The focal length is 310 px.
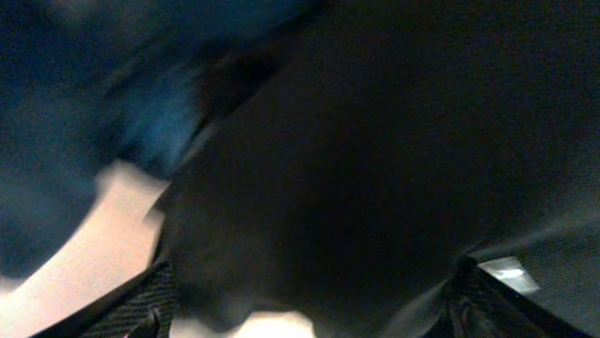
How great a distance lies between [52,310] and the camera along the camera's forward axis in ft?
0.650

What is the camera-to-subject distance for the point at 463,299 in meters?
0.083

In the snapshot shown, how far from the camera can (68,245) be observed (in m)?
0.177

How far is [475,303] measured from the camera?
3.05 inches

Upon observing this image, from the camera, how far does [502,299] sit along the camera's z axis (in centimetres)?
6.8

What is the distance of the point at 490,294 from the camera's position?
0.237 feet

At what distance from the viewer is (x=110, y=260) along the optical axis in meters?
0.180

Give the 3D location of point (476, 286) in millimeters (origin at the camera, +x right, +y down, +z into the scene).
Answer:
(46, 31, 77)

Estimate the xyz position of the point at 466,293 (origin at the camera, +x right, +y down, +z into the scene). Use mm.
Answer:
(46, 34, 82)

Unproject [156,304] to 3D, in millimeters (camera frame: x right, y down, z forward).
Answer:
(-39, 38, 84)

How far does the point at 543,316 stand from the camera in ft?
0.199

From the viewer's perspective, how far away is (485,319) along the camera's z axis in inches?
2.90
